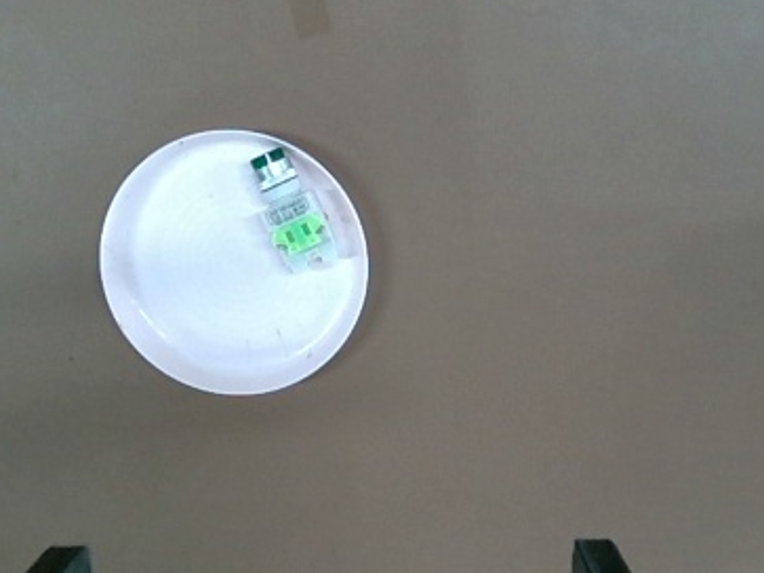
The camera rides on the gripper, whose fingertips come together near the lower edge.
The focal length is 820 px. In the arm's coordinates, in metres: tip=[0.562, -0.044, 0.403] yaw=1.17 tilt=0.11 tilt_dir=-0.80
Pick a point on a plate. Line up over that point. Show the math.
Plate: at (203, 293)
Spot straight below the gripper: (399, 229)
Gap right in the picture ~ -0.140 m
Gap up in the picture ~ -0.044 m
Picture right, in the arm's axes = (cos(yaw), sin(yaw)) = (cos(1.17), sin(1.17)) = (0.390, 0.921)
Picture up, in the arm's axes = (-sin(yaw), cos(yaw)) = (-0.921, 0.390)
Move = gap right * picture right + gap up * picture up = -0.140 * (0.390, 0.921) + (-0.044) * (-0.921, 0.390) = (-0.014, -0.146) m
Goal = tip + move = (0.562, -0.044) + (-0.014, -0.146) = (0.548, -0.190) m
Distance to move = sqrt((-0.014)**2 + (-0.146)**2) = 0.147 m
Already lined up (within 0.02 m)? 0.147 >= 0.02, so no
